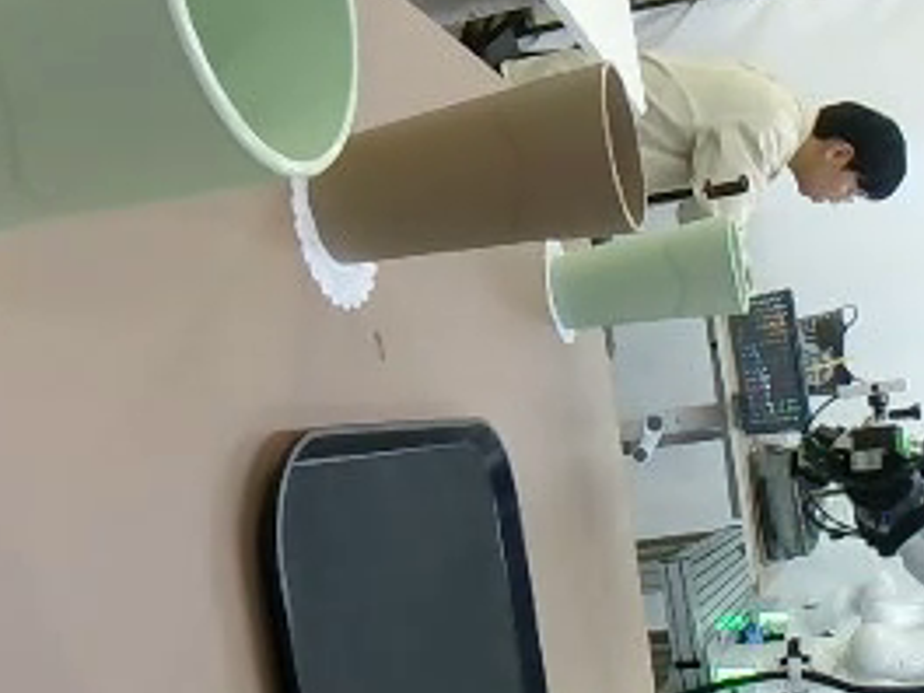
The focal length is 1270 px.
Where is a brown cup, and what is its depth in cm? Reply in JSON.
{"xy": [530, 162], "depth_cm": 59.5}
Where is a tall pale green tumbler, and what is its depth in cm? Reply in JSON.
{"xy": [124, 29], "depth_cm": 19.8}
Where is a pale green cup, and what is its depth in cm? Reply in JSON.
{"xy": [652, 274], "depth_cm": 105.6}
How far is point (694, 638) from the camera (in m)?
2.49
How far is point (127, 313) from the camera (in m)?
0.44
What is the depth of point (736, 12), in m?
3.43
